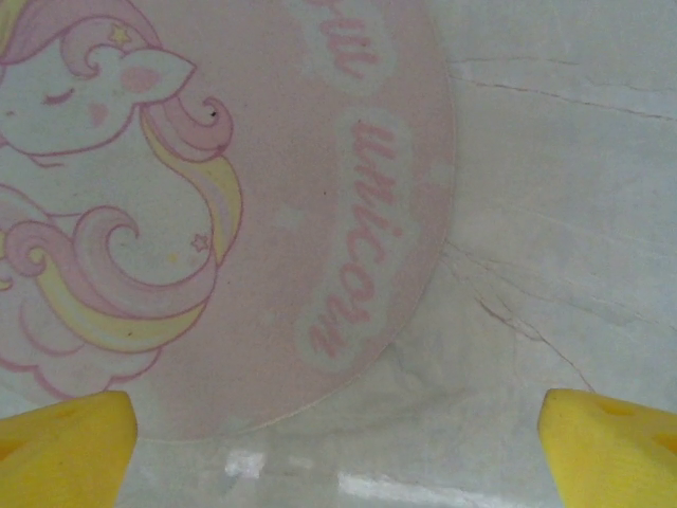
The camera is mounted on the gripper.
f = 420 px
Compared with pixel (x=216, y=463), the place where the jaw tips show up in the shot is higher.
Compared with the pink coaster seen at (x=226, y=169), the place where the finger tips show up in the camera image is lower.
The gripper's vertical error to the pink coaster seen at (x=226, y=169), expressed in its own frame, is 42 mm up.
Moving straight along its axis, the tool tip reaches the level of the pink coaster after 51 mm.
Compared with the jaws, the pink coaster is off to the left.
